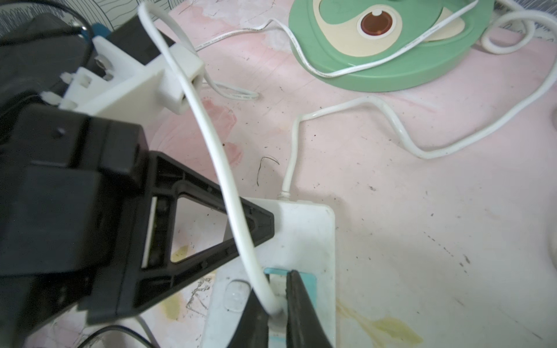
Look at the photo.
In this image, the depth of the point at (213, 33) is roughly 29.8 cm.
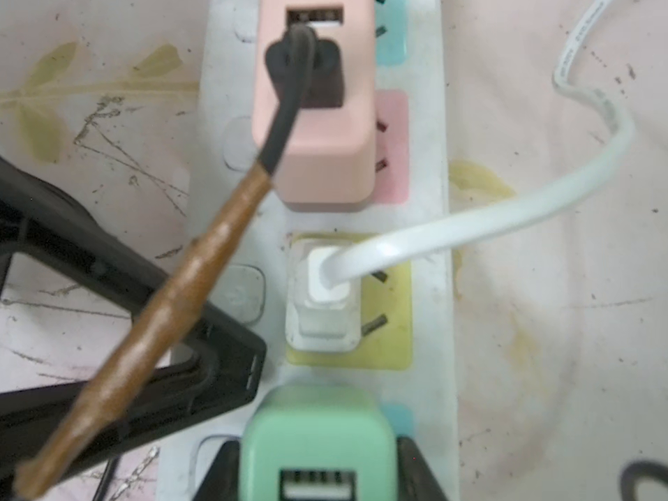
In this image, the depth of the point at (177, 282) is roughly 6.9 cm.
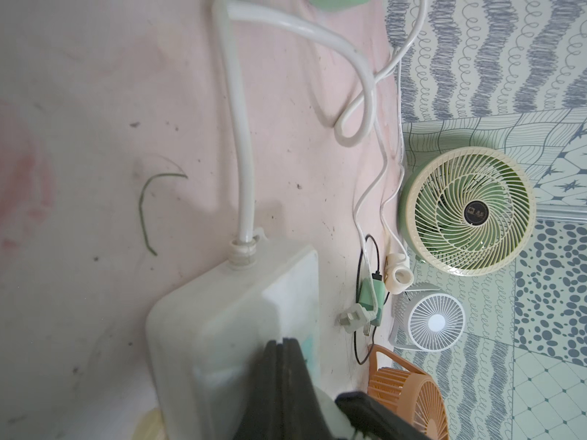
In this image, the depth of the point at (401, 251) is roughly 50.9 cm.
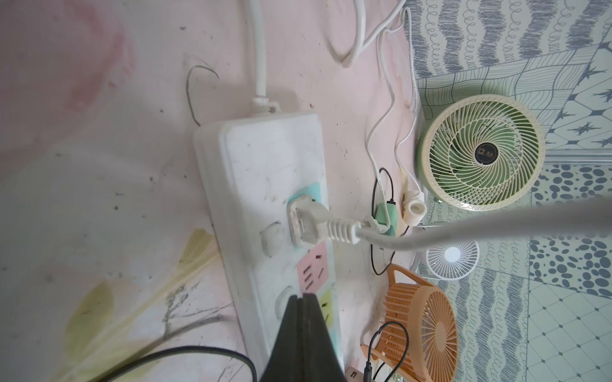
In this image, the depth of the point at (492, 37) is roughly 38.5 cm.
